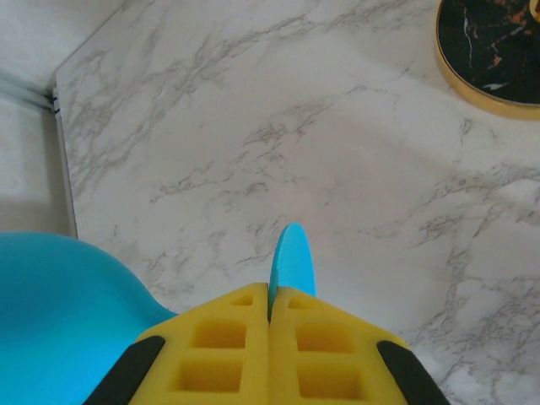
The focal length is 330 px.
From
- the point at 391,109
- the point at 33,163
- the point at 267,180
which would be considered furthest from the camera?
the point at 33,163

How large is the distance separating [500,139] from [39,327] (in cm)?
29.7

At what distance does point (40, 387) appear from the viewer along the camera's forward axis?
114 mm

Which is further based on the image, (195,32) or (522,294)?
(195,32)

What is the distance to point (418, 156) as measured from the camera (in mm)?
267

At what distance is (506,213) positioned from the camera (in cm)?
23.3

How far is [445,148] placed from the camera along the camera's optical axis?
258 mm

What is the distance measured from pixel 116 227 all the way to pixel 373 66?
35.2cm

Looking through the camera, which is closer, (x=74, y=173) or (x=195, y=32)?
(x=195, y=32)

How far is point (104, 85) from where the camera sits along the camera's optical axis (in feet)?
1.608

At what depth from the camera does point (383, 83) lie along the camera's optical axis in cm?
29.1

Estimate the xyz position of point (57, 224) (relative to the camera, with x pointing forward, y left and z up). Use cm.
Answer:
(52.6, 33.9, -3.7)

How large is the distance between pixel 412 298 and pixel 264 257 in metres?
0.133

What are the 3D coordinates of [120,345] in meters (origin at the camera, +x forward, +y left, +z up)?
(0.122, 0.055, -0.054)

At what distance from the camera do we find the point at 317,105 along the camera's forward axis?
0.318 meters

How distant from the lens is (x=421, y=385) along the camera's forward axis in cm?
5.2

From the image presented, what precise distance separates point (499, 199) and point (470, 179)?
2.4 cm
